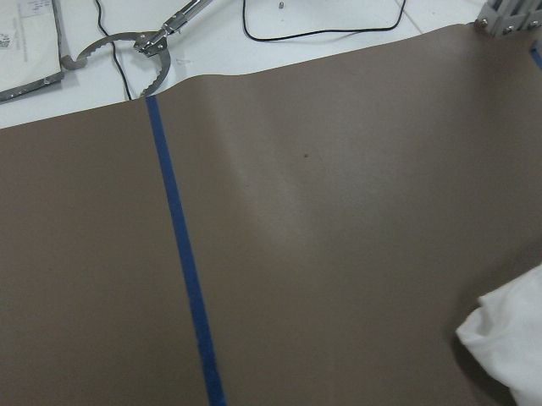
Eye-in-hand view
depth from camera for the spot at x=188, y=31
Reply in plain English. Its depth is about 600 mm.
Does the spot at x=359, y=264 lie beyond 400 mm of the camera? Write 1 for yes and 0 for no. 0
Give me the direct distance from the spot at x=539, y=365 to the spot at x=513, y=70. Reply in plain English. I'd say 297 mm.
